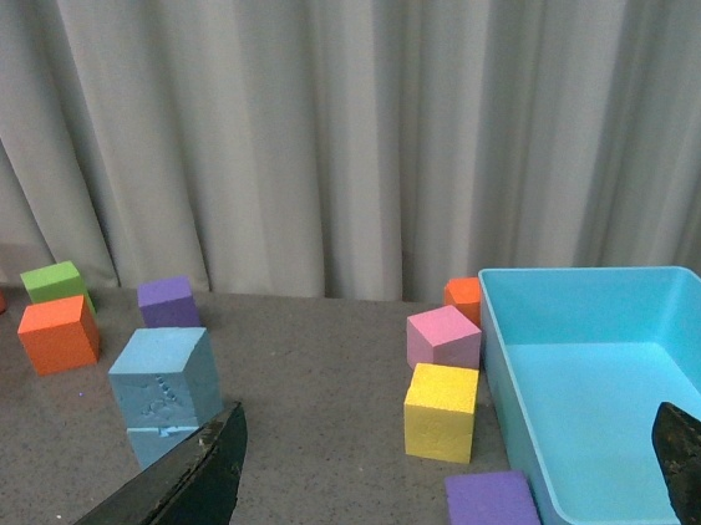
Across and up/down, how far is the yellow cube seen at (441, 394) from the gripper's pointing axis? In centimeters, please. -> Move the gripper 2.7 centimeters right and 21.2 centimeters down.
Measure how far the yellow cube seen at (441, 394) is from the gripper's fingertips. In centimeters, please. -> 33.3 centimeters from the fingertips.
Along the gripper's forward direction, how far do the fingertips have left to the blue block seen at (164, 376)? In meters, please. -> 0.220 meters forward.
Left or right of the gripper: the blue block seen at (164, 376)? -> Left, judging by the image.
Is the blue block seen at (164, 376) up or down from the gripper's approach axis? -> For pointing at the blue block seen at (164, 376), the required vertical shift in gripper coordinates is down.
